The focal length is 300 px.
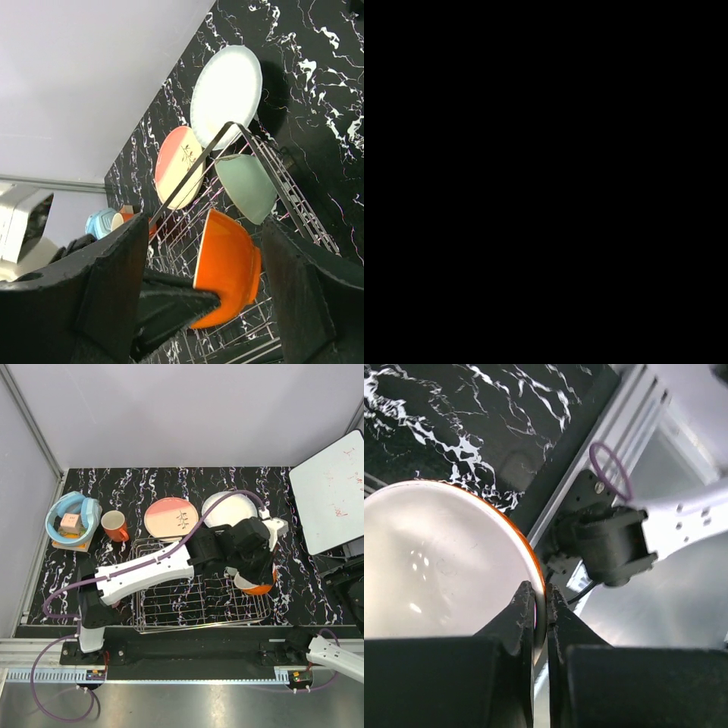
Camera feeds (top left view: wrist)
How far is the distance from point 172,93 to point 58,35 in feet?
0.99

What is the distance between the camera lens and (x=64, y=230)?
106.6 cm

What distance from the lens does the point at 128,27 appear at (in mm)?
718

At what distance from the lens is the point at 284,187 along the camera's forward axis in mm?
373

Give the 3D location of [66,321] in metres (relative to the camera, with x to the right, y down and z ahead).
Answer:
(-0.025, 0.031, 0.066)

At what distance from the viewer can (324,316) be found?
6.7 centimetres

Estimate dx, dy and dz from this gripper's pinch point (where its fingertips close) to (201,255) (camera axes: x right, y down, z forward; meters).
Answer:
(0.006, 0.040, 0.100)

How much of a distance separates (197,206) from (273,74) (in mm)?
326

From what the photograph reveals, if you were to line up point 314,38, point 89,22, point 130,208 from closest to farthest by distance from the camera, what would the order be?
point 314,38 → point 89,22 → point 130,208

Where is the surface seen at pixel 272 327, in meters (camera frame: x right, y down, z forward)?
(0.151, 0.244, 0.480)

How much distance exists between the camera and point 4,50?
2.284 feet

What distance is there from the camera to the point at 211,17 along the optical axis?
0.72 meters

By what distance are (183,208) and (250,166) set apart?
1.114 feet

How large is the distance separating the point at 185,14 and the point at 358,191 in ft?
1.93

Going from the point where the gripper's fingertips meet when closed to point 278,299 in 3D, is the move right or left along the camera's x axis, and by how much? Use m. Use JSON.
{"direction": "right", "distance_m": 0.027}

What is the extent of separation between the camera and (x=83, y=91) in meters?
0.84

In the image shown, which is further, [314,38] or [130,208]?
[130,208]

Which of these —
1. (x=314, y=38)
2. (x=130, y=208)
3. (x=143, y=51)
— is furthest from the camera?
(x=130, y=208)

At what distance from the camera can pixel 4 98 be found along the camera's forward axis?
2.622 feet

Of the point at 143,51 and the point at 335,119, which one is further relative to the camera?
the point at 143,51

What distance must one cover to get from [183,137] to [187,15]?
29.8 centimetres

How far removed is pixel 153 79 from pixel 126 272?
2.710 ft

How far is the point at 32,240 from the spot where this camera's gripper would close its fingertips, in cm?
12.8

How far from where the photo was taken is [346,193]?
40.1cm

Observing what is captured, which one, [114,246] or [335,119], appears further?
[335,119]

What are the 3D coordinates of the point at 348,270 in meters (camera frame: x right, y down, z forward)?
(0.046, 0.025, 0.078)

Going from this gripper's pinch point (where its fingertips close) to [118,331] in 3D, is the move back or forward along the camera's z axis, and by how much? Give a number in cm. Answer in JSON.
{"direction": "back", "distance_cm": 4.7}
